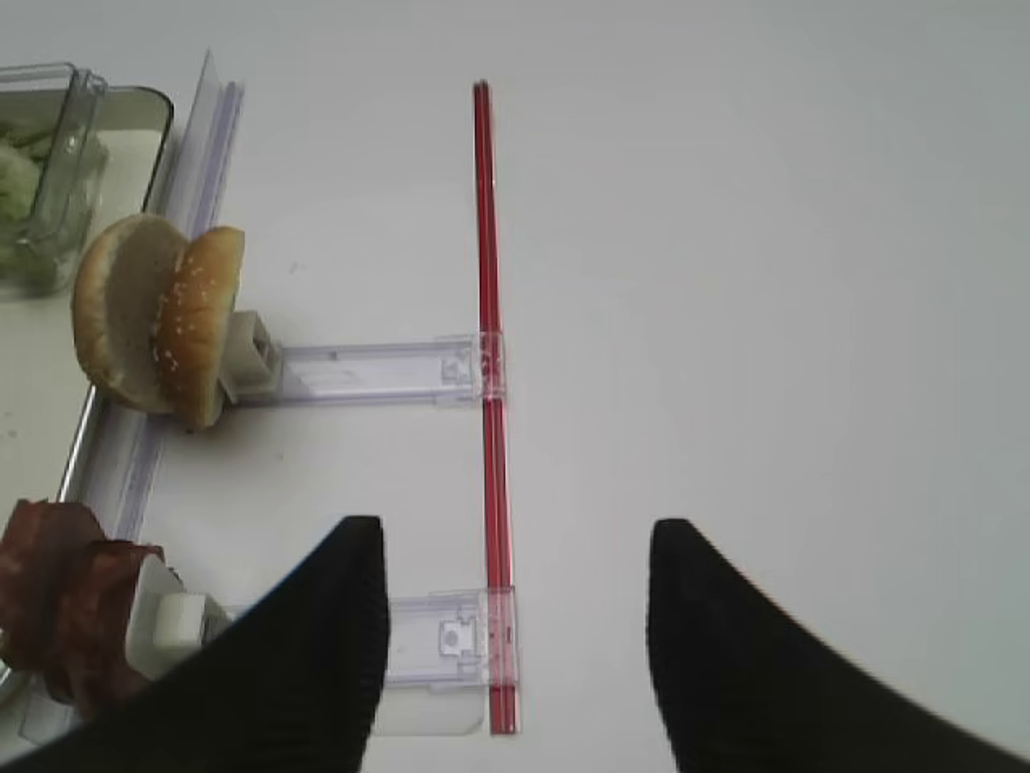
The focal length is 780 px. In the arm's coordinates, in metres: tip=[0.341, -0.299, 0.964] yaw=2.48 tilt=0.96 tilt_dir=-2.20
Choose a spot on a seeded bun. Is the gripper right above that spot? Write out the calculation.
Seeded bun: pixel (195, 310)
Going straight down, the gripper lands at: (537, 763)
Offset right in the image ≈ -0.137 m
Offset up in the image ≈ 0.156 m
Image right, in the arm's axes = (cos(yaw), sin(yaw)) = (cos(2.48), sin(2.48)) = (-0.789, 0.614)
Image up, in the arm's axes = (-sin(yaw), cos(yaw)) = (-0.614, -0.789)
Move = offset right × image right + offset up × image up = -0.137 × (-0.789, 0.614) + 0.156 × (-0.614, -0.789) = (0.012, -0.207) m
New position = tip + move = (0.341, -0.299) + (0.012, -0.207) = (0.353, -0.506) m
Distance to move = √(0.012² + (-0.207)²) = 0.207 m
Lined up (within 0.02 m)? 0.207 ≥ 0.02, so no
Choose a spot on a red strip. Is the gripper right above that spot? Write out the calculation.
Red strip: pixel (494, 462)
Going straight down, the gripper lands at: (537, 763)
Offset right in the image ≈ -0.020 m
Offset up in the image ≈ 0.128 m
Image right, in the arm's axes = (cos(yaw), sin(yaw)) = (cos(2.48), sin(2.48)) = (-0.789, 0.614)
Image up, in the arm's axes = (-sin(yaw), cos(yaw)) = (-0.614, -0.789)
Move = offset right × image right + offset up × image up = -0.020 × (-0.789, 0.614) + 0.128 × (-0.614, -0.789) = (-0.063, -0.113) m
New position = tip + move = (0.341, -0.299) + (-0.063, -0.113) = (0.278, -0.412) m
Distance to move = √((-0.063)² + (-0.113)²) = 0.129 m
Lined up (within 0.02 m)? 0.129 ≥ 0.02, so no
